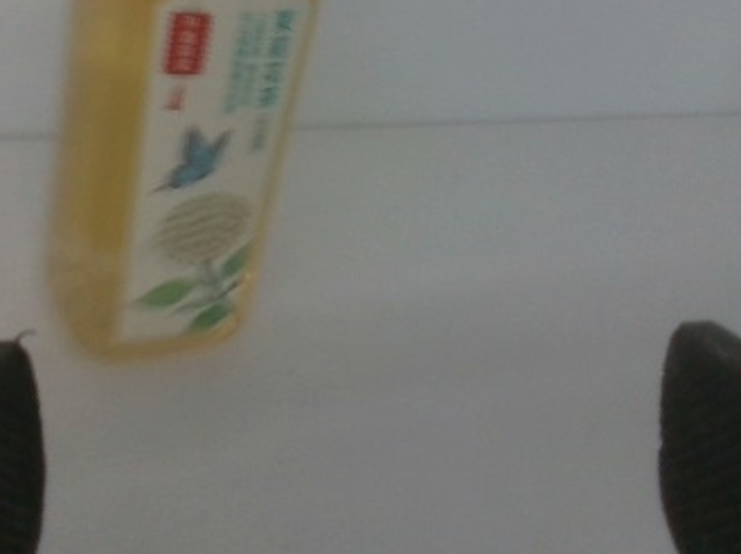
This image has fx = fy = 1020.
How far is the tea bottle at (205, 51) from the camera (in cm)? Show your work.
Physical span ≈ 6.4 cm
Edge pixels: (70, 38), (307, 61)
Span in pixels = √((307 - 70)² + (61 - 38)²) = 238 px
Distance from the camera = focal length · physical span / span in pixels = 1020 · 6.4 / 238 = 27.4 cm
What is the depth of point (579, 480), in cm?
32.1
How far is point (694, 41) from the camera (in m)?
0.536
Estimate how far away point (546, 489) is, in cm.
31.4
